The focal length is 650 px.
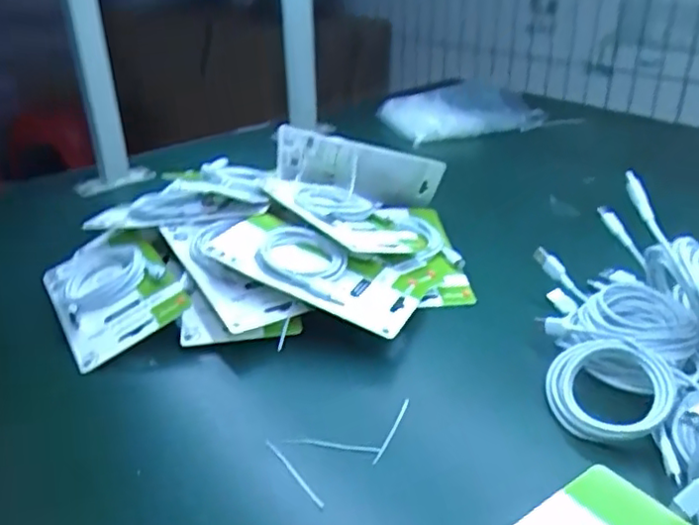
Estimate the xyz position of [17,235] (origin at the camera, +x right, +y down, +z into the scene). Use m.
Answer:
(-0.476, -0.039, 0.926)

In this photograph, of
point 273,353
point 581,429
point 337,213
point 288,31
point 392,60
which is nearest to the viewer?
point 581,429

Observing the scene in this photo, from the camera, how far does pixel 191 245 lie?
588 millimetres

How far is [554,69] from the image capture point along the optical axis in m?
1.52

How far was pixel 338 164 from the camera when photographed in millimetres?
677

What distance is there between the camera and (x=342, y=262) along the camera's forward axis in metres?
0.56

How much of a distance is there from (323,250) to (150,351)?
16.8 centimetres

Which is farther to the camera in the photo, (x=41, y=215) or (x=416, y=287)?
(x=41, y=215)

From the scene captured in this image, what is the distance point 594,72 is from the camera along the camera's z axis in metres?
1.48

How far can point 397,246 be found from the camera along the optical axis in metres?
0.57

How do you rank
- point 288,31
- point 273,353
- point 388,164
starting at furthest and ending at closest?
point 288,31
point 388,164
point 273,353

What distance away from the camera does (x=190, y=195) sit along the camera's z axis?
65.7 centimetres

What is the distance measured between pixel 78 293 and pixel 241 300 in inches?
6.28

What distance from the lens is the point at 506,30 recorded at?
1614 millimetres

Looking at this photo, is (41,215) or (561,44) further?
(561,44)

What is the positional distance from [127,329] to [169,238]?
0.375 ft

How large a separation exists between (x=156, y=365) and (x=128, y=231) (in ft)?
0.52

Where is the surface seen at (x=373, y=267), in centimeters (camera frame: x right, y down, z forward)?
(2.1, 0.5, 57.2)

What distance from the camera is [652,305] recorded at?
51.4 centimetres

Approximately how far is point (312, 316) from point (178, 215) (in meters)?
0.18

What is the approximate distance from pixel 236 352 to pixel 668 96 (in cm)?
122.8

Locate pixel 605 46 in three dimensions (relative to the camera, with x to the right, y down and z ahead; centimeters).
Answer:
(57.5, -48.6, 145.2)

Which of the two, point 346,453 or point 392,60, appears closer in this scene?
point 346,453
